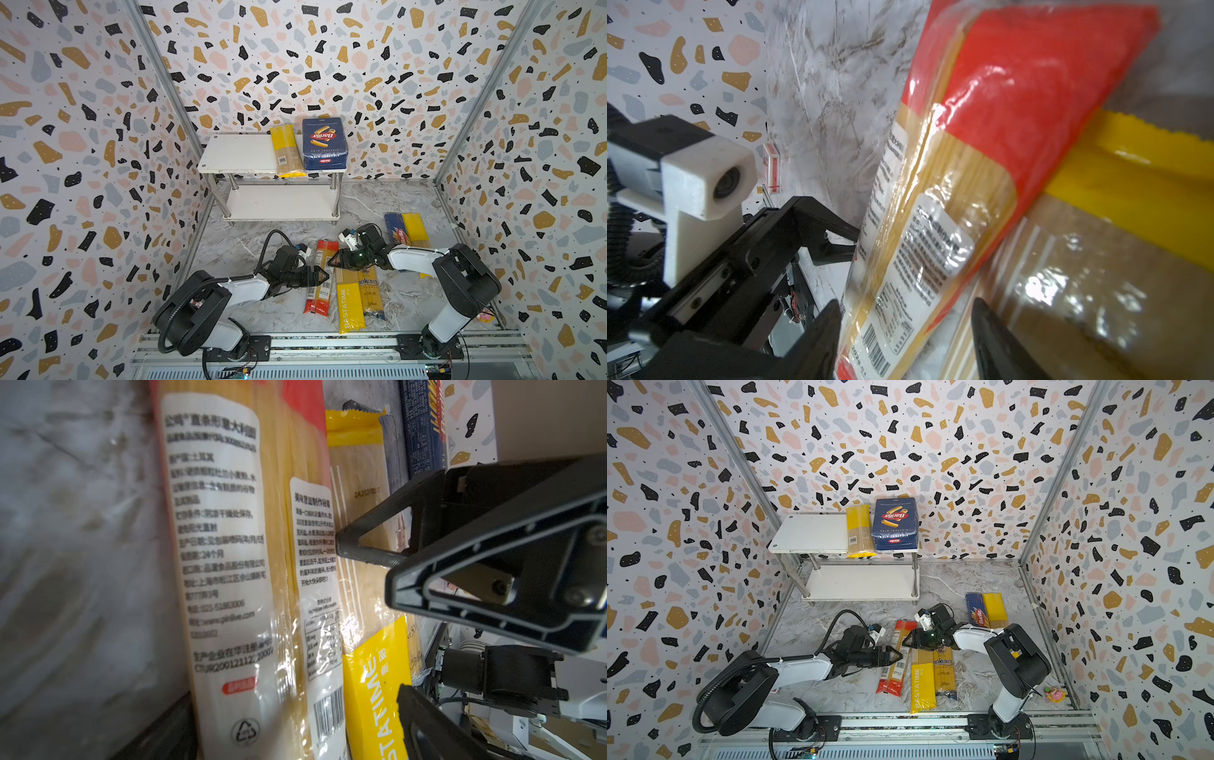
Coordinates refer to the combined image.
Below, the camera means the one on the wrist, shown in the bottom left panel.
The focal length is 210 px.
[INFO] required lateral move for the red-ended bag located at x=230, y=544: Left.
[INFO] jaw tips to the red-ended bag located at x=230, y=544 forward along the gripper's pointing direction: 0.7 inches.
